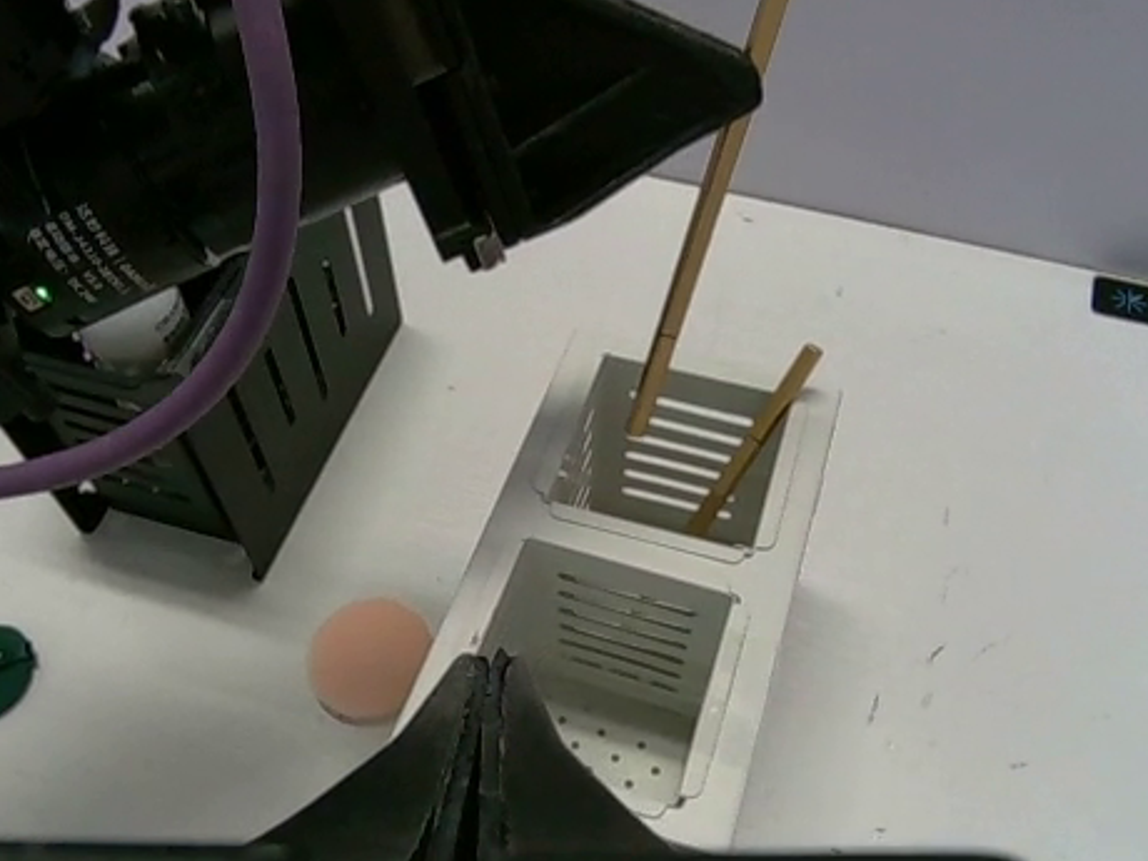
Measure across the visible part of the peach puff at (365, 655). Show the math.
Real span ~ 6.3 cm
Endpoints: (337, 717), (393, 597)
Span in the image = sqrt((393 - 337)**2 + (717 - 597)**2) = 132 px
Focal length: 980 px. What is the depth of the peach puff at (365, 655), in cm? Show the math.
Distance = focal length * real span / span in the image = 980 * 6.3 / 132 = 46.8 cm
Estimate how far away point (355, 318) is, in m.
0.51
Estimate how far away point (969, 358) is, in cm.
54.8
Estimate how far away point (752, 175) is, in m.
0.62
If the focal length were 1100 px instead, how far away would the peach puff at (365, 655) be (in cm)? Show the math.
Distance = focal length * real span / span in the image = 1100 * 6.3 / 132 = 52.5 cm
